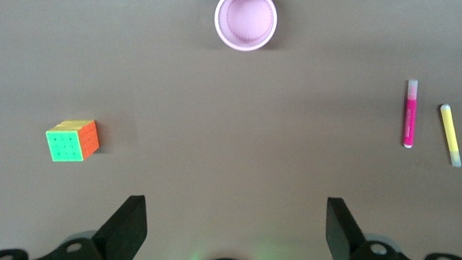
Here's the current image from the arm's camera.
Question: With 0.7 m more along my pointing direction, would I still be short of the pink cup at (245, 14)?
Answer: No

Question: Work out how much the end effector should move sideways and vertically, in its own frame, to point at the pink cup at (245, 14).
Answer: Left 0.007 m / up 0.177 m

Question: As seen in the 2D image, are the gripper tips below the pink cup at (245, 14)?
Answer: Yes

